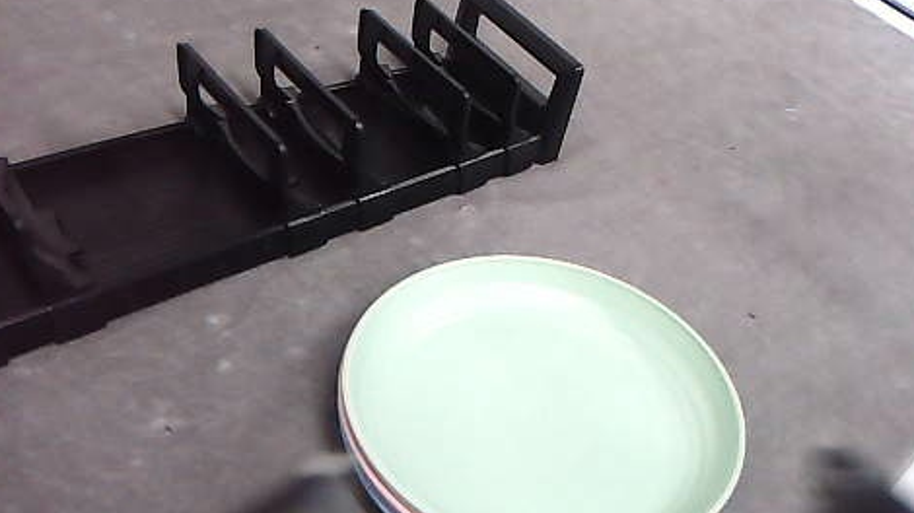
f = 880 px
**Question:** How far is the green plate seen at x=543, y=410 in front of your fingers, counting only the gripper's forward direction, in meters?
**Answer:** About 0.310 metres, forward only.

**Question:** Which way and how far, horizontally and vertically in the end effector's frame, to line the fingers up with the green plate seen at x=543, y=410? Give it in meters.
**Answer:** To line the gripper up with the green plate seen at x=543, y=410 in its own frame, it should move 0.022 metres left and 0.166 metres down.

